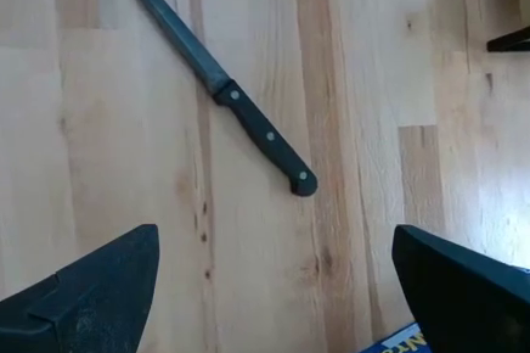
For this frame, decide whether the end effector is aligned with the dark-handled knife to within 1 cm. no
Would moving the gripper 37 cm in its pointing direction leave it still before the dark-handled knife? no
